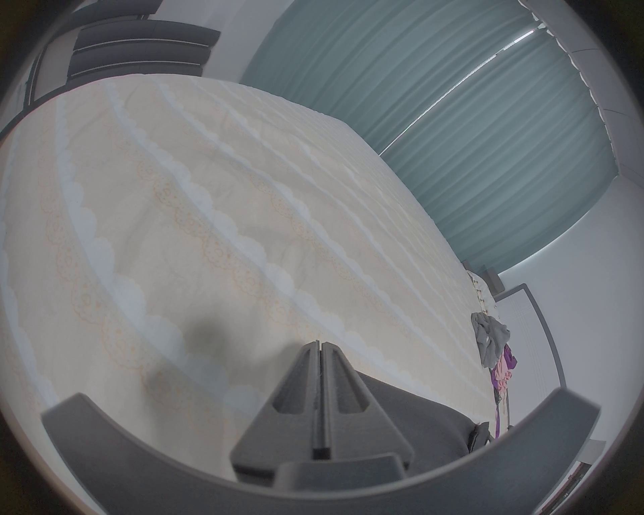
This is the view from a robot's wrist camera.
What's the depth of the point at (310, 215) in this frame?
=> Around 18.4 centimeters.
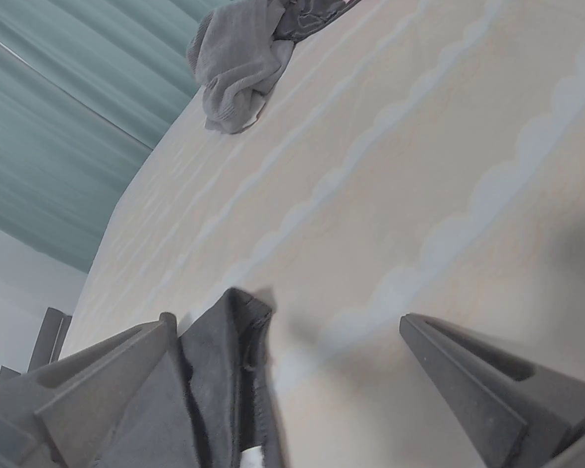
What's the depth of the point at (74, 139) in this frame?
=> Around 125.5 centimeters.
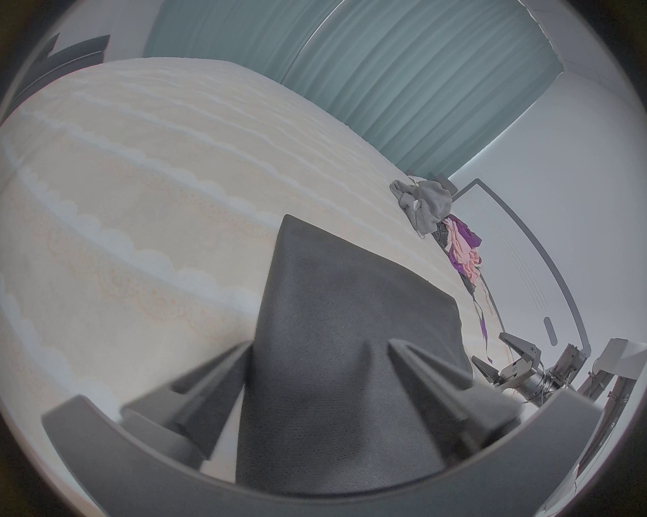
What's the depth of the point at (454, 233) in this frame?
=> Around 53.0 centimeters.
